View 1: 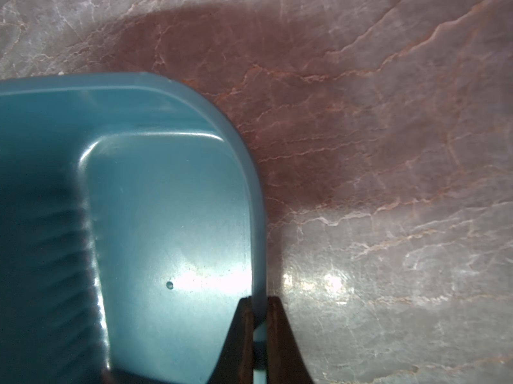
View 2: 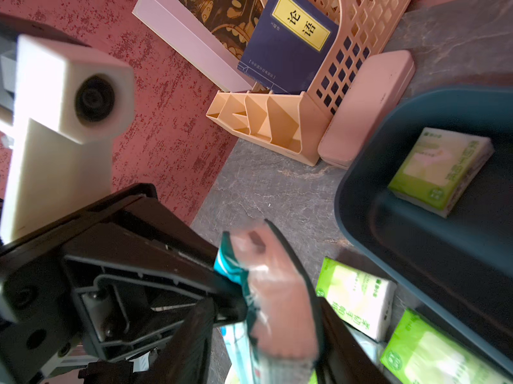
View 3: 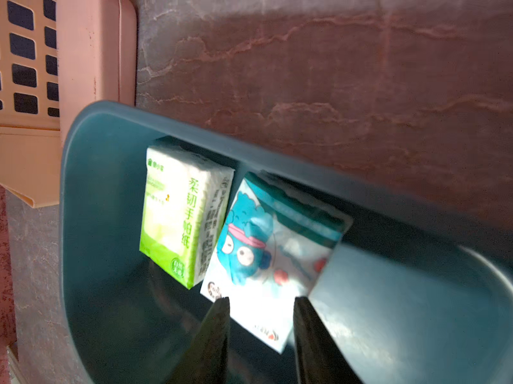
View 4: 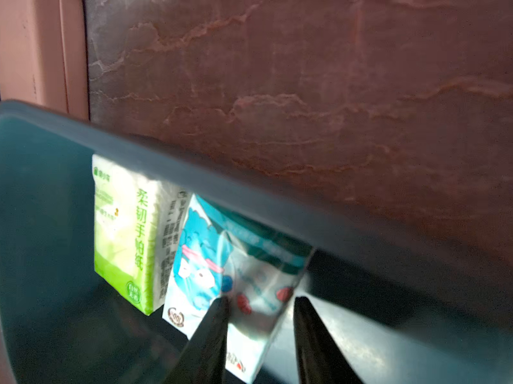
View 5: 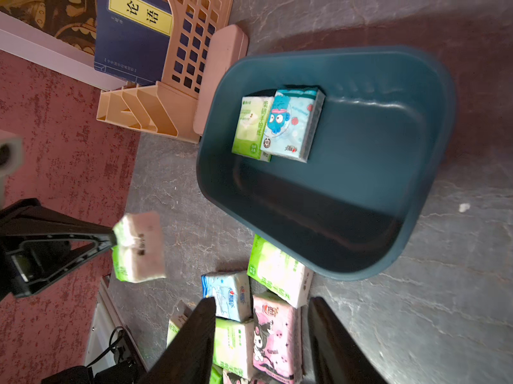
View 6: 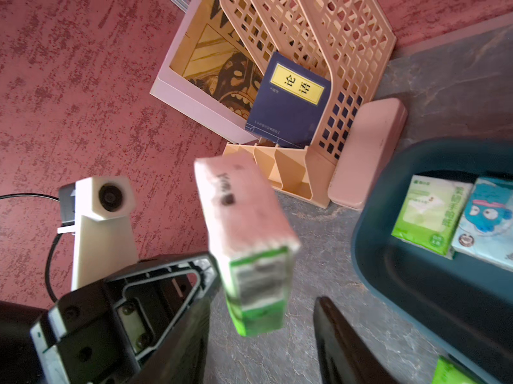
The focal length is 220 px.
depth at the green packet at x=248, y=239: 7cm
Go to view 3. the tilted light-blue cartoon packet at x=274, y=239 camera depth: 10cm
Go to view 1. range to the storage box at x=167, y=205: 15cm
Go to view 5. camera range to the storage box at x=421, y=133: 18cm
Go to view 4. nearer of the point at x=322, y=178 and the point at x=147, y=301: the point at x=322, y=178
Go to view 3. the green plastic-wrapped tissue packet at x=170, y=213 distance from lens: 13cm
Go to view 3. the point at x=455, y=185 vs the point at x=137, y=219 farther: the point at x=137, y=219
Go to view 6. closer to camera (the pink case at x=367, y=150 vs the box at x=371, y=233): the box
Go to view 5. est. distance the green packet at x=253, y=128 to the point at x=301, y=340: 24cm
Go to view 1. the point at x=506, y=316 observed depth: 13cm
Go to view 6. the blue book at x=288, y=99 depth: 38cm
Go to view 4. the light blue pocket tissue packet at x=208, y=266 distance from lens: 9cm
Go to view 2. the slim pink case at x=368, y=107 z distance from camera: 29cm
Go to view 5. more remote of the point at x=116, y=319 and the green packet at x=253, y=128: the point at x=116, y=319
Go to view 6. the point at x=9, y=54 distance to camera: 40cm
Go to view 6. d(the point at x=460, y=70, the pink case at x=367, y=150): 15cm
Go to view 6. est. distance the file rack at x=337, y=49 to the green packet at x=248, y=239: 36cm
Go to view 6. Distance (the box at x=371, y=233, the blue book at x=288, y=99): 25cm
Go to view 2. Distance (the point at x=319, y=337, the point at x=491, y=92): 23cm
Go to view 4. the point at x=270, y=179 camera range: 11cm
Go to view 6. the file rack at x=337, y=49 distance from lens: 32cm
